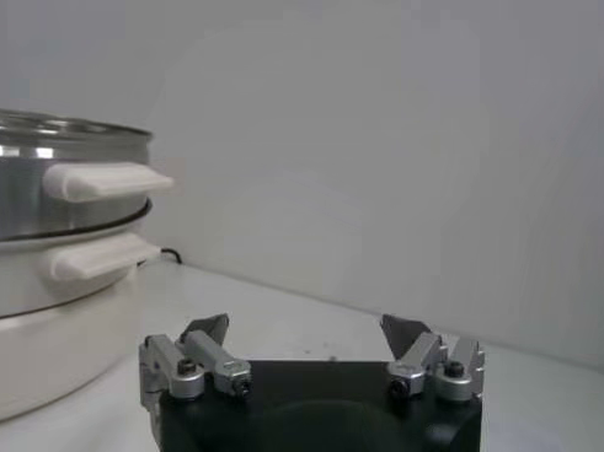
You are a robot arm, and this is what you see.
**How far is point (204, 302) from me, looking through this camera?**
Somewhere near 548 millimetres.

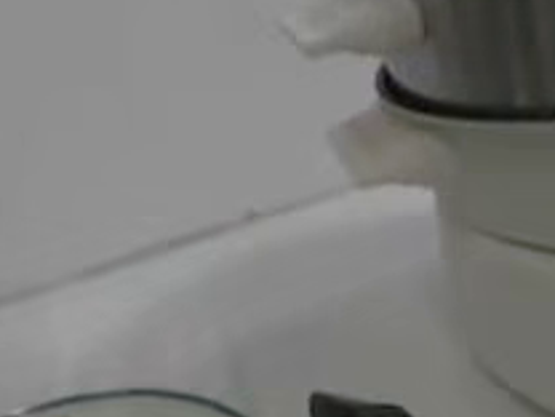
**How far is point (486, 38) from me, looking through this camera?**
Somewhere near 332 millimetres.

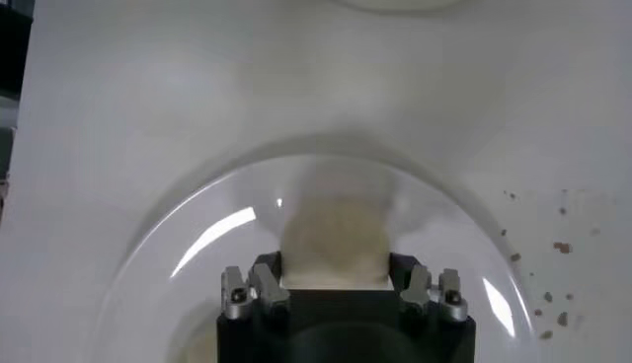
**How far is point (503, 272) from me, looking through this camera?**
Somewhere near 257 millimetres.

